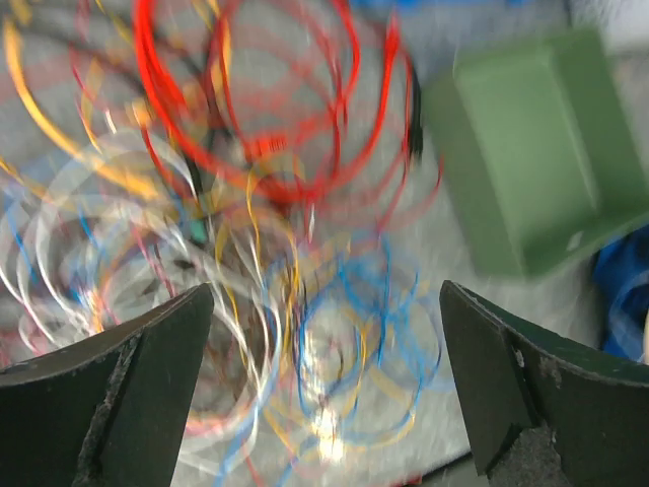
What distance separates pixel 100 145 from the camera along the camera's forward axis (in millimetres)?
276

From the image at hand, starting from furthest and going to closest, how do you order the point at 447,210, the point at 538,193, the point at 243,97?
the point at 538,193
the point at 447,210
the point at 243,97

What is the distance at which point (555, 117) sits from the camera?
418 millimetres

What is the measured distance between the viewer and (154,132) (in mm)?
287

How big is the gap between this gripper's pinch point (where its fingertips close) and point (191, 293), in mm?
48

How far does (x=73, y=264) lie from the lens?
26.9 centimetres

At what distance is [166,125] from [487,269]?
293 mm

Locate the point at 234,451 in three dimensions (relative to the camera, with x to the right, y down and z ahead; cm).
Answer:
(-7.2, 15.7, 29.8)

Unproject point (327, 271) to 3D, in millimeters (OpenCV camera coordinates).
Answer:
(-3, 22, 328)

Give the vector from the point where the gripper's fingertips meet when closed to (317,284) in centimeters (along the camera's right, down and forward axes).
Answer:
(-0.8, 1.4, 17.5)

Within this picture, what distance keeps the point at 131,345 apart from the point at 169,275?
0.690 ft

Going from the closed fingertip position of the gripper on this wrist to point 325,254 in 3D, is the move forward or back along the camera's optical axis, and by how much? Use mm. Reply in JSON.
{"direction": "forward", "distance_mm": 179}

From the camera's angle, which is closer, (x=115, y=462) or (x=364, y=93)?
(x=115, y=462)

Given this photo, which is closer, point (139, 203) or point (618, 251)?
point (139, 203)

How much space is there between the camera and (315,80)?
33.2 cm

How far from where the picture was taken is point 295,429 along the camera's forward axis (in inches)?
12.34

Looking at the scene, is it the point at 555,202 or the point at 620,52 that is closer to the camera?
the point at 555,202

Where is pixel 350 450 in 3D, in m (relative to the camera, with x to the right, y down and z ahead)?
(0.017, 0.171, 0.328)

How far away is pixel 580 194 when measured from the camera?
0.43 m

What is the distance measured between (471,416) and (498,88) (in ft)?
1.21

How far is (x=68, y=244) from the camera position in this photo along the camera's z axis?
26.8 cm

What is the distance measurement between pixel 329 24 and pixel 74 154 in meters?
0.23

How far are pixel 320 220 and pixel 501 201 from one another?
0.15 meters

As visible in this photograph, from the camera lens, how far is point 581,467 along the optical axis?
6.9 centimetres

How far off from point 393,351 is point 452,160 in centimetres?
17.7

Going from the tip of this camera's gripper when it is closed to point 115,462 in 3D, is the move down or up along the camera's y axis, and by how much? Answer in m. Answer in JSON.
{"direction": "down", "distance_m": 0.027}

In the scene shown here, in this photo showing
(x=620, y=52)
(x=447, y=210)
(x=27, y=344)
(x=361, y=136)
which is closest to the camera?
(x=27, y=344)
